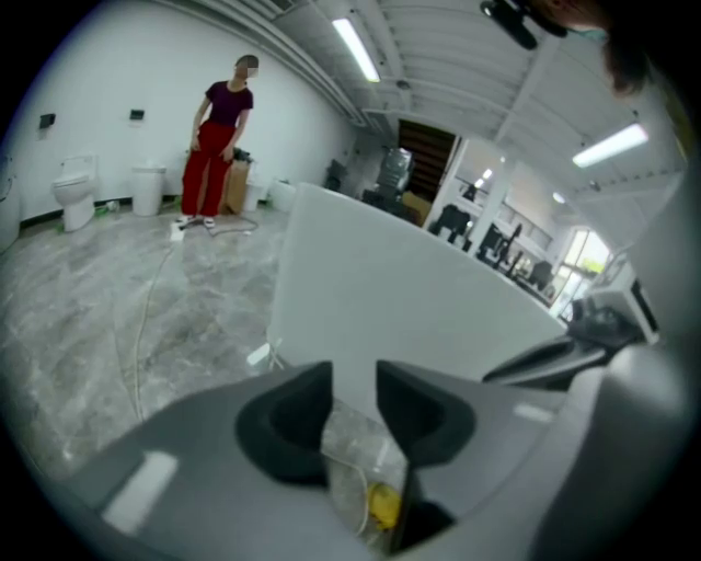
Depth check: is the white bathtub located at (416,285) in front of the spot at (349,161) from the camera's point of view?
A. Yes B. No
A. Yes
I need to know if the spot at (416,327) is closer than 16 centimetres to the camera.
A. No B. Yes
A. No
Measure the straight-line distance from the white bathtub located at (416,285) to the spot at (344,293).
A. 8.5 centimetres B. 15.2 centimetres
B. 15.2 centimetres
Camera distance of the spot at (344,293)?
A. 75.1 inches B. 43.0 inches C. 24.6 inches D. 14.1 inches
D. 14.1 inches
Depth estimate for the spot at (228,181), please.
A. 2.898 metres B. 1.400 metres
B. 1.400 metres
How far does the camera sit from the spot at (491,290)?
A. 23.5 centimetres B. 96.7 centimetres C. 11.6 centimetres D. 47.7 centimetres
A. 23.5 centimetres
